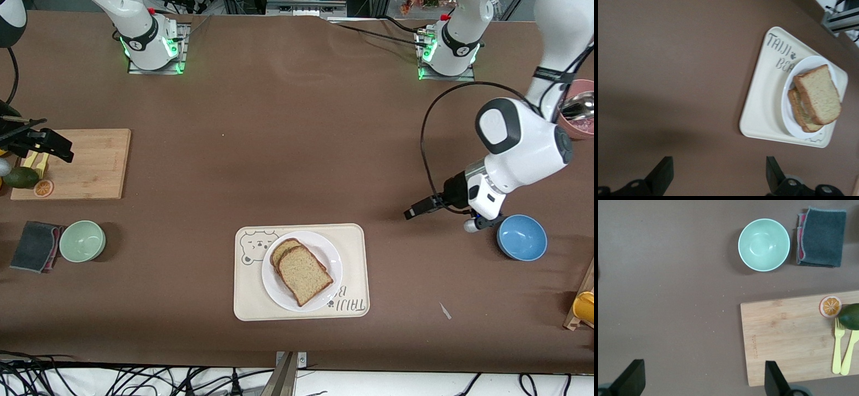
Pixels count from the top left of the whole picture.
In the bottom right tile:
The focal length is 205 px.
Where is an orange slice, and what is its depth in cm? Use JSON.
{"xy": [830, 305], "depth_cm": 52.3}
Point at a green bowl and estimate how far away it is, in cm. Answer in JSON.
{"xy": [763, 243], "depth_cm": 50.4}
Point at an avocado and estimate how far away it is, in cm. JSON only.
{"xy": [857, 316], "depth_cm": 47.1}
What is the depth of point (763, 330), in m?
0.54
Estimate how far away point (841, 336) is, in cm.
53.2
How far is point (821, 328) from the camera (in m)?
0.54
